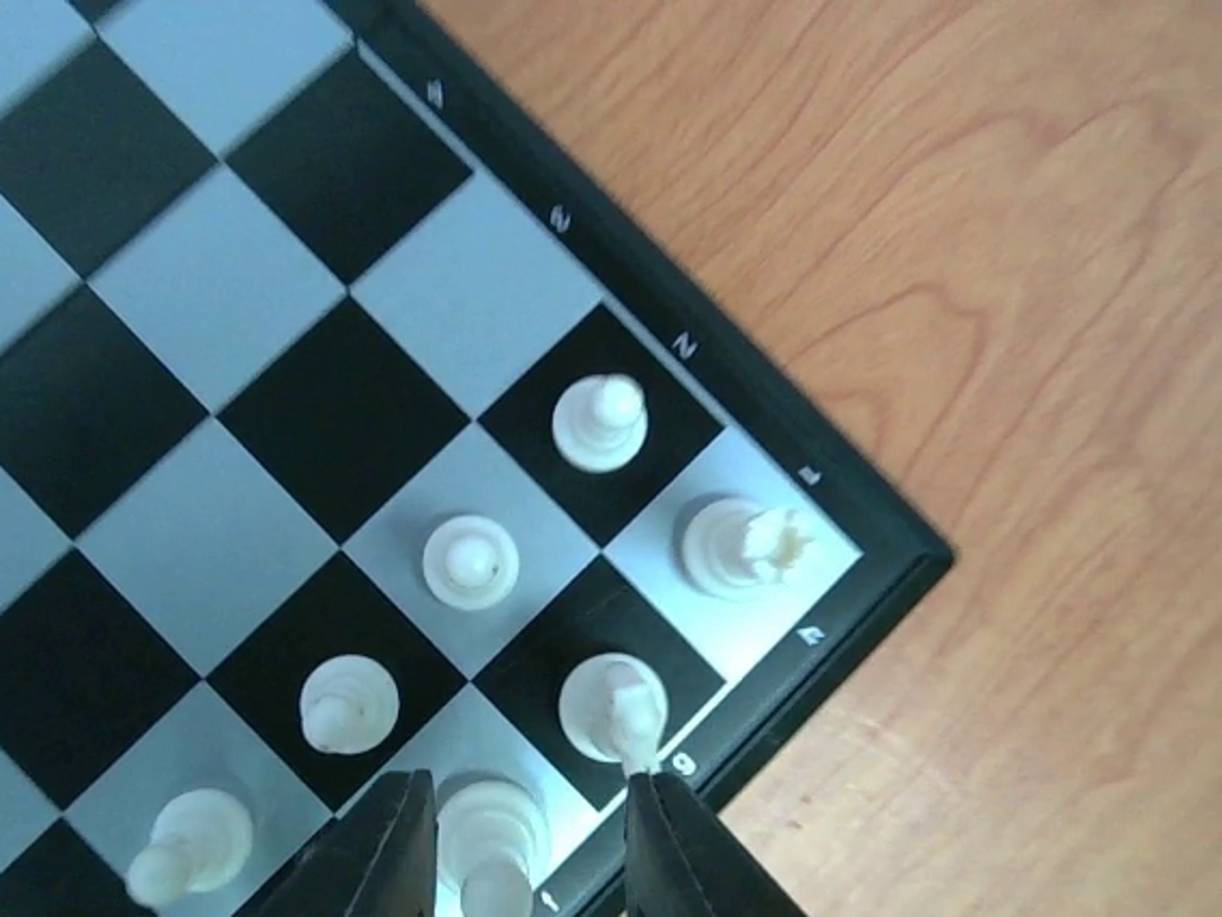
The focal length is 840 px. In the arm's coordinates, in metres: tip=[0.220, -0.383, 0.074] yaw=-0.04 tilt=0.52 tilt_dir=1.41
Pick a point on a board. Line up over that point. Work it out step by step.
Board: at (231, 291)
Spot straight below the gripper: (514, 746)
Gap right in the picture ≈ -0.049 m
Gap up in the picture ≈ 0.077 m
Picture right, in the arm's axes = (cos(yaw), sin(yaw)) = (cos(-0.04), sin(-0.04)) = (0.999, -0.040)
Picture up, in the arm's axes = (-sin(yaw), cos(yaw)) = (0.040, 0.999)
Move = gap right × picture right + gap up × picture up = -0.049 × (0.999, -0.040) + 0.077 × (0.040, 0.999) = (-0.046, 0.079) m
Goal = tip + move = (0.220, -0.383) + (-0.046, 0.079) = (0.174, -0.304) m
Distance to move = √((-0.046)² + 0.079²) = 0.091 m
Lined up before the move (within 0.02 m)? 0.091 ≥ 0.02, so no
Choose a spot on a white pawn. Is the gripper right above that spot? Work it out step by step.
White pawn: at (199, 849)
Spot straight below the gripper: (514, 746)
Gap right in the picture ≈ -0.048 m
Gap up in the picture ≈ -0.014 m
Picture right, in the arm's axes = (cos(yaw), sin(yaw)) = (cos(-0.04), sin(-0.04)) = (0.999, -0.040)
Picture up, in the arm's axes = (-sin(yaw), cos(yaw)) = (0.040, 0.999)
Move = gap right × picture right + gap up × picture up = -0.048 × (0.999, -0.040) + (-0.014) × (0.040, 0.999) = (-0.049, -0.012) m
Goal = tip + move = (0.220, -0.383) + (-0.049, -0.012) = (0.171, -0.395) m
Distance to move = √((-0.049)² + (-0.012)²) = 0.050 m
Lined up (within 0.02 m)? 0.050 ≥ 0.02, so no
